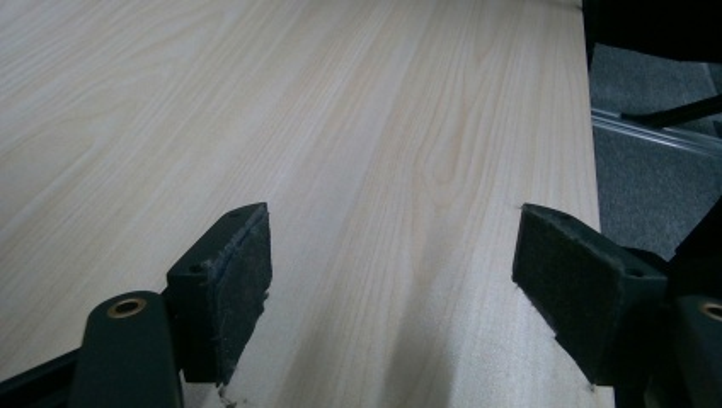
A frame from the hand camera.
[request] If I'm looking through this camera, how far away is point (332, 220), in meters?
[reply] 0.155 m.
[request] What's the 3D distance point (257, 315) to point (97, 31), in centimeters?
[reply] 23.0 cm.
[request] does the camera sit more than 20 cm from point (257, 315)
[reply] No.
